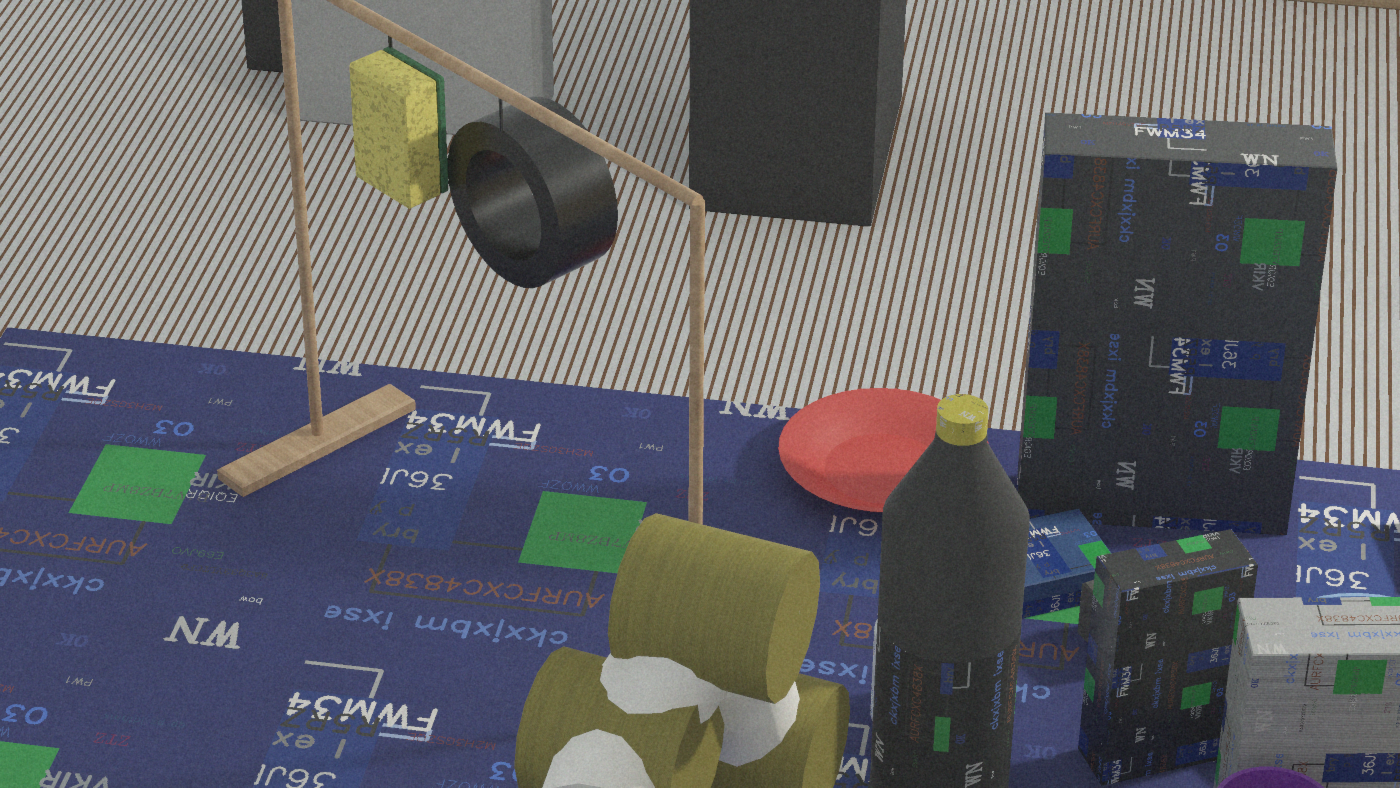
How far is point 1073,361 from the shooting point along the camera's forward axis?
2241 mm

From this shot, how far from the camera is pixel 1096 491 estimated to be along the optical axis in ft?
7.554

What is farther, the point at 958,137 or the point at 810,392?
the point at 958,137

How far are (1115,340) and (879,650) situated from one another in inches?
13.89

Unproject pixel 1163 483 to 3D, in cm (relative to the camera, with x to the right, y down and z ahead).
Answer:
(32.7, 6.3, 229.3)

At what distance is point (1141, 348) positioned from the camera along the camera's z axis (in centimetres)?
223.0

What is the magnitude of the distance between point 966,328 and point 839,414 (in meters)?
1.321

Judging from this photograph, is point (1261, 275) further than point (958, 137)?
No

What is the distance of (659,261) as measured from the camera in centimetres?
381.9

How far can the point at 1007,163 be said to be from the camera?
4.006 meters

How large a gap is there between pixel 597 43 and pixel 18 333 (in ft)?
5.997

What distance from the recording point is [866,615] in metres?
2.234

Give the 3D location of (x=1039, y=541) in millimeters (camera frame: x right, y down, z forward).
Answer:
(236, 102, 2255)

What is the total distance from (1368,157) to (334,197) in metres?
1.274

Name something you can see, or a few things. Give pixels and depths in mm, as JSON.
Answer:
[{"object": "bottle", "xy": [949, 613], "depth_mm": 1931}, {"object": "sponge", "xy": [399, 126], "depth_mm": 2074}]

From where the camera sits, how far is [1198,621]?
6.679 ft

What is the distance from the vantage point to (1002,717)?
6.553 feet

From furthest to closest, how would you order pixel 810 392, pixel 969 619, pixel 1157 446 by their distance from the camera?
pixel 810 392 > pixel 1157 446 > pixel 969 619
